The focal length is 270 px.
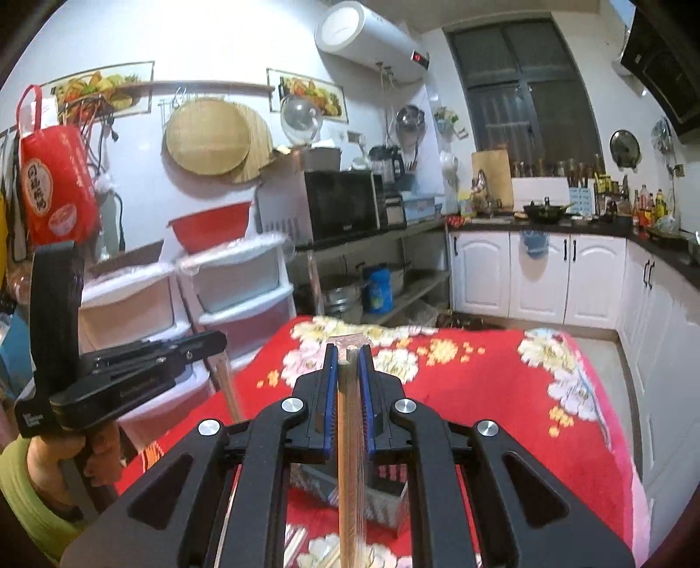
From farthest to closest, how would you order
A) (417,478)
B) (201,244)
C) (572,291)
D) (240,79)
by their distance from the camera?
1. (572,291)
2. (240,79)
3. (201,244)
4. (417,478)

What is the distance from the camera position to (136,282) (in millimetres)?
508

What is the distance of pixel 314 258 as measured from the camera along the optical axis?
865 mm

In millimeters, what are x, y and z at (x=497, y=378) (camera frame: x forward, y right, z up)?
(423, 278, -170)

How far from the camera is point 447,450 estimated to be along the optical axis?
58 millimetres

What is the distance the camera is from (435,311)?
5.082 feet

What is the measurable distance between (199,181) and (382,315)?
38.23 inches

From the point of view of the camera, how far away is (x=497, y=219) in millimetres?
1594

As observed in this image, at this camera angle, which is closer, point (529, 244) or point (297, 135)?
point (297, 135)

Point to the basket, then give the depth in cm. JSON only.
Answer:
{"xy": [385, 502], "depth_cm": 18.2}

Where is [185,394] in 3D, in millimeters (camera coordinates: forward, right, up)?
(604, -450, -297)

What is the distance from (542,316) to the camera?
1407mm

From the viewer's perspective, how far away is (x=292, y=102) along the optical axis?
1.117m

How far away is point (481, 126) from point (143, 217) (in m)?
2.492

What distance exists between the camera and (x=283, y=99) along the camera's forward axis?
3.635 feet

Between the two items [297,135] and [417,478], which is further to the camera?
[297,135]

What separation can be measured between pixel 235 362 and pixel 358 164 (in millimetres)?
1291

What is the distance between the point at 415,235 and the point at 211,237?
1458mm
